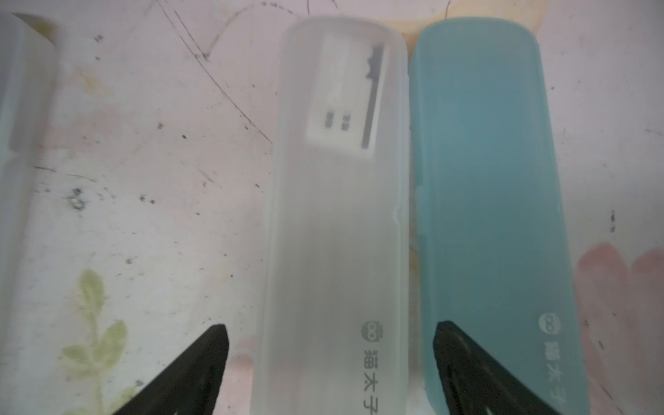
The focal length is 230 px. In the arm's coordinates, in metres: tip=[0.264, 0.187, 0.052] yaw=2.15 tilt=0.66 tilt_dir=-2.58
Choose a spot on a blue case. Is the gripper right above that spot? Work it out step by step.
Blue case: at (494, 257)
Where the gripper would land: (329, 312)
Error right in the image ≈ 0.085 m
Error up in the image ≈ 0.030 m
Image right, in the arm's axes = (cos(yaw), sin(yaw)) = (cos(2.15), sin(2.15)) = (-0.547, 0.837)
Image up, in the arm's axes = (-sin(yaw), cos(yaw)) = (-0.837, -0.547)
Move = error right * image right + error up * image up = 0.085 * (-0.547, 0.837) + 0.030 * (-0.837, -0.547) = (-0.072, 0.055) m
Goal = tip + move = (0.264, 0.187) + (-0.072, 0.055) = (0.192, 0.242) m
Length of the move = sqrt((-0.072)^2 + 0.055^2) = 0.091 m
Lined up (within 0.02 m)? 0.091 >= 0.02, so no
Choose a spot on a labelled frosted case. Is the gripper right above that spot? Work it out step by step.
Labelled frosted case: at (333, 326)
Where the gripper would land: (329, 312)
Error right in the image ≈ 0.002 m
Error up in the image ≈ -0.006 m
Image right, in the arm's axes = (cos(yaw), sin(yaw)) = (cos(2.15), sin(2.15)) = (-0.547, 0.837)
Image up, in the arm's axes = (-sin(yaw), cos(yaw)) = (-0.837, -0.547)
Move = error right * image right + error up * image up = 0.002 * (-0.547, 0.837) + (-0.006) * (-0.837, -0.547) = (0.004, 0.005) m
Goal = tip + move = (0.264, 0.187) + (0.004, 0.005) = (0.268, 0.192) m
Length of the move = sqrt(0.004^2 + 0.005^2) = 0.006 m
Lined up (within 0.02 m)? 0.006 < 0.02, so yes
